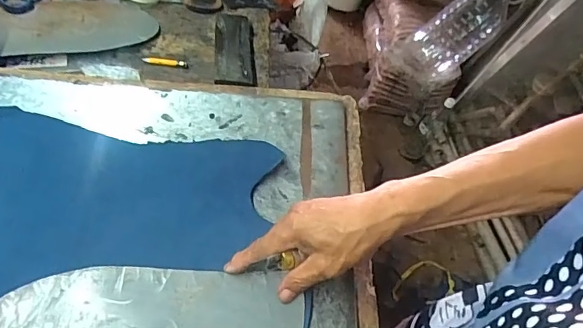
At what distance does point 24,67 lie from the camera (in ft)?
1.939

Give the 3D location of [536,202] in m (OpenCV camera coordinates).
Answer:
(0.205, 0.033, 0.400)

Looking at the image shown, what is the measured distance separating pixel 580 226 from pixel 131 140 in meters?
0.444

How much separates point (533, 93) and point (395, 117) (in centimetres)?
52.7

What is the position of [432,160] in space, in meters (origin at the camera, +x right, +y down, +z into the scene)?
(0.536, -0.015, 1.803)

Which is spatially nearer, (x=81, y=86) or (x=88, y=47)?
(x=81, y=86)

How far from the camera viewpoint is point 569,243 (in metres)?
0.313

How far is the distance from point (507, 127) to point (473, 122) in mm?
147

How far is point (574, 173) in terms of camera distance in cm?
38.2

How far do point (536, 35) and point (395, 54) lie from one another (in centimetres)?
48.2

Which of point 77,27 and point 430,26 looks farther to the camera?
point 430,26

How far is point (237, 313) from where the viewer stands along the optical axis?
0.437 m

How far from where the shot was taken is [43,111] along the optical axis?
544mm

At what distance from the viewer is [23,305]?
16.17 inches

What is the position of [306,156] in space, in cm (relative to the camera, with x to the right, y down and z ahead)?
(1.7, -0.8, 54.8)

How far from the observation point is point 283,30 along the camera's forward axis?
3.784 feet

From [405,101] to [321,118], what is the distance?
4.257 ft

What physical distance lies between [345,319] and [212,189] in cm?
19.3

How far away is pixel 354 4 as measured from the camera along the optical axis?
7.577ft

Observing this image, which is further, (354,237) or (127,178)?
(127,178)

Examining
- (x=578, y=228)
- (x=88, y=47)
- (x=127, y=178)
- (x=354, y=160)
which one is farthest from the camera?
(x=88, y=47)

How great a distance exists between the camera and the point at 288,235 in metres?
0.417

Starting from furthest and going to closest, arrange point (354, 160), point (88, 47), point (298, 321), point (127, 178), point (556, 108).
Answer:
point (556, 108), point (88, 47), point (354, 160), point (127, 178), point (298, 321)
